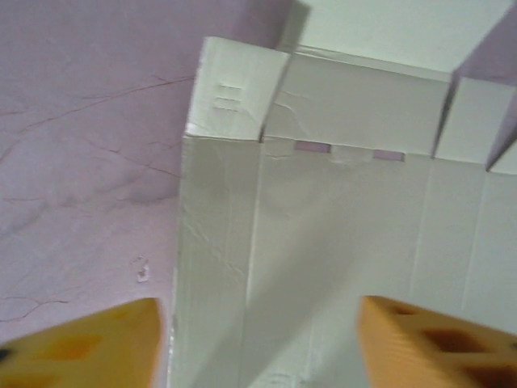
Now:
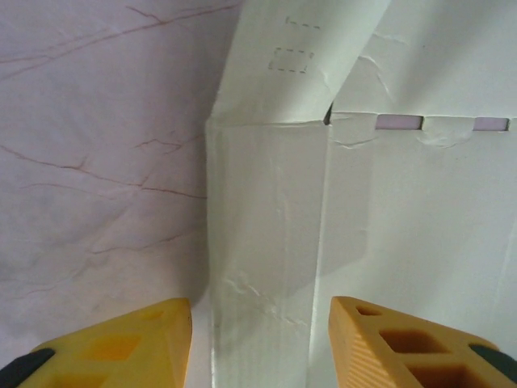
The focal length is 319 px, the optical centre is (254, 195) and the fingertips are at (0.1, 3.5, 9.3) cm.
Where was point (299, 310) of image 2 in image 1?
[238, 261]
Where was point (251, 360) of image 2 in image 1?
[201, 287]
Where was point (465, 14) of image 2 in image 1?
[354, 82]
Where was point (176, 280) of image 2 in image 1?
[162, 225]
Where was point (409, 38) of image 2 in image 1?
[311, 95]
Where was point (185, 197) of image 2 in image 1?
[171, 176]
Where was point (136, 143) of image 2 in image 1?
[148, 142]
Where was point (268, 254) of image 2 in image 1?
[218, 218]
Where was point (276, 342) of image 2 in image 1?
[220, 279]
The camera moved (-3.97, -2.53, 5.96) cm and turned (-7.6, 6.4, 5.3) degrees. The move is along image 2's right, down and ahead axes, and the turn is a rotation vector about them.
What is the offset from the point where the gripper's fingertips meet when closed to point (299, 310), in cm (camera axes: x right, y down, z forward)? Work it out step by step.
Match in image 1: (238, 261)
Lens distortion: small
With the camera's turn undone = (238, 261) rotated by (7.6, -6.4, -5.3) degrees = (207, 221)
Disparity in x = 207 − 299 = -92 px
Pixels from centre = 207 − 254 = -47 px
Depth = (focal length × move right − pixels from centre × move ahead) / disparity = (319 × (-3.97) − (-47) × 5.96) / (-92) = (-1266.43 − (-280.12)) / (-92) = -986.31 / (-92) = 10.7 cm
Right of the camera = (x − centre x) × depth / focal length = (299 − 254) × 10.7 / 319 = 1.5 cm
Down from the camera = (y − centre y) × depth / focal length = (310 − 195) × 10.7 / 319 = 3.9 cm
Offset = (right, down, depth) − fingertips = (1.5, 3.9, 10.7) − (0.1, 3.5, 9.3) = (1.4, 0.4, 1.4) cm
Would the fingertips close on that exact spot? maybe
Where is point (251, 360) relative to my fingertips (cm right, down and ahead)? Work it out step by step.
Match in image 1: (201, 287)
Lens distortion: small
With the camera's turn undone = (201, 287) rotated by (7.6, -6.4, -5.3) degrees = (173, 250)
Disparity in y = 250 − 360 = -110 px
Pixels from centre = 250 − 195 = 55 px
Depth = (focal length × move down − pixels from centre × move ahead) / disparity = (319 × (-2.53) − 55 × 5.96) / (-110) = (-807.07 − 327.8) / (-110) = -1134.87 / (-110) = 10.3 cm
Right of the camera = (x − centre x) × depth / focal length = (251 − 254) × 10.3 / 319 = -0.1 cm
Down from the camera = (y − centre y) × depth / focal length = (360 − 195) × 10.3 / 319 = 5.3 cm
Offset = (right, down, depth) − fingertips = (-0.1, 5.3, 10.3) − (0.1, 3.5, 9.3) = (-0.2, 1.8, 1.0) cm
Would the fingertips close on that exact spot? no
